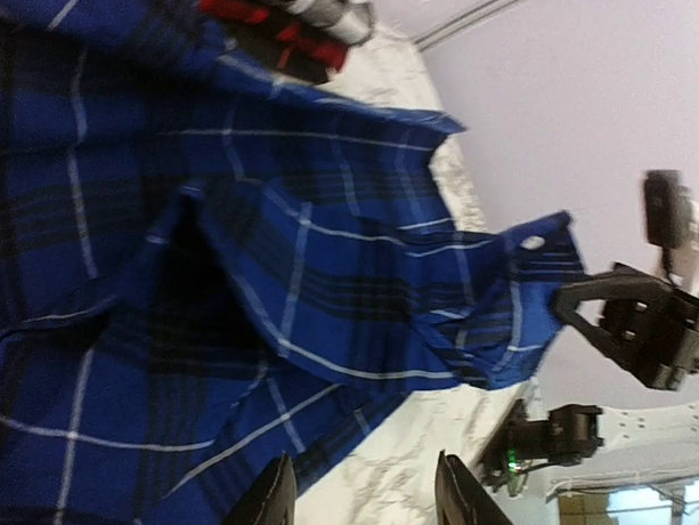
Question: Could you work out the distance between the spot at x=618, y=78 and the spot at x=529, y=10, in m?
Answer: That's roughly 0.226 m.

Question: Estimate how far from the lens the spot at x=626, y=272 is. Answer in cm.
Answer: The spot at x=626, y=272 sits about 22.2 cm away.

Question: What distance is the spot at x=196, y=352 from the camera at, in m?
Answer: 0.199 m, roughly.

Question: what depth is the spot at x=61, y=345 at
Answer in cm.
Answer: Around 14.8 cm.

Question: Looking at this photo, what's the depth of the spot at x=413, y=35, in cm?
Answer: Somewhere near 70.9 cm.

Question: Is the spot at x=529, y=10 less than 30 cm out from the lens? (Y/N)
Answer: N

